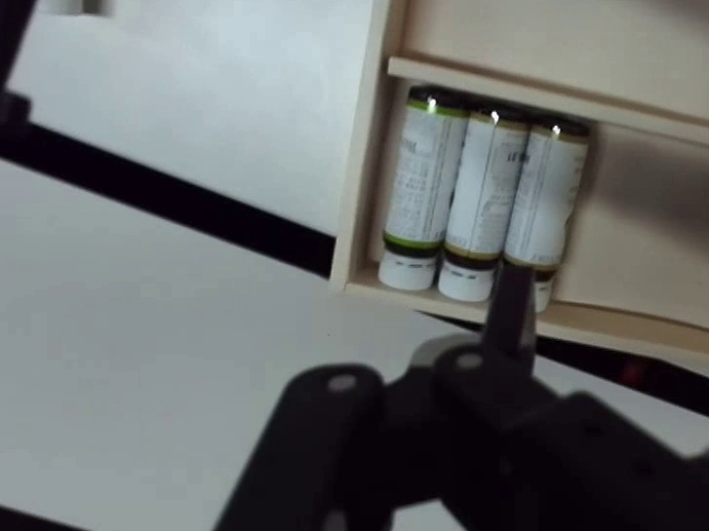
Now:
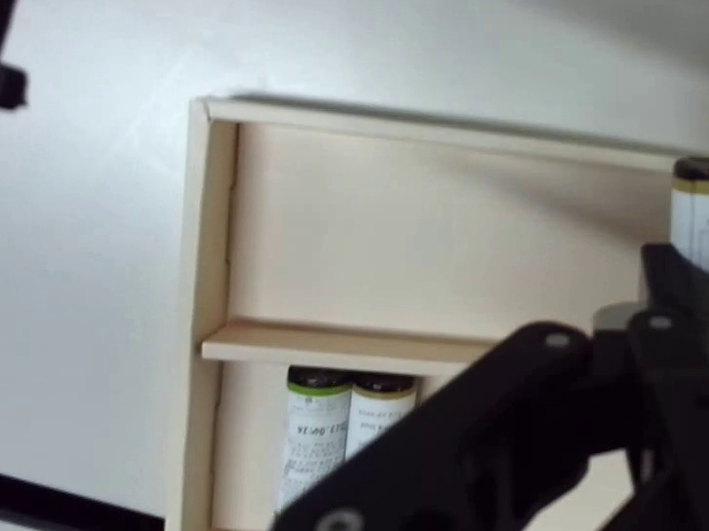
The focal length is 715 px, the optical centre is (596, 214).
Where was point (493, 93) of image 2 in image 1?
out of view
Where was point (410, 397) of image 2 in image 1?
[578, 141]
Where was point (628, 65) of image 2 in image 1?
out of view
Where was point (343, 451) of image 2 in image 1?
[507, 192]
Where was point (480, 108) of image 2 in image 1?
out of view
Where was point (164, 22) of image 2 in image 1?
out of view
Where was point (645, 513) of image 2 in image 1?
on the gripper
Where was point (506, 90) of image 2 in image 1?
out of view
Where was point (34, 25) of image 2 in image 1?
out of view
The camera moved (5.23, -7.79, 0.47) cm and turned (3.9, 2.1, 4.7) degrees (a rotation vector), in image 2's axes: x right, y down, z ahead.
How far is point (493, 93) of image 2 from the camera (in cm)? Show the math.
Match in image 1: out of view, so can't triangulate
Depth ≈ 27.6 cm
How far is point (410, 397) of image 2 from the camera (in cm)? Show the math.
Match in image 1: (578, 141)
Lens distortion: small
Corrected for the turn = (578, 141) rotated by (-3.9, -2.1, -4.7) degrees = (548, 193)
Parallax in y = 193 − 397 = -204 px
Pixels from centre = 193 − 214 = -21 px
Depth = (focal length × move down − pixels from centre × move ahead) / parallax = (715 × (-7.79) − (-21) × 0.47) / (-204) = (-5569.85 − (-9.87)) / (-204) = -5559.98 / (-204) = 27.3 cm
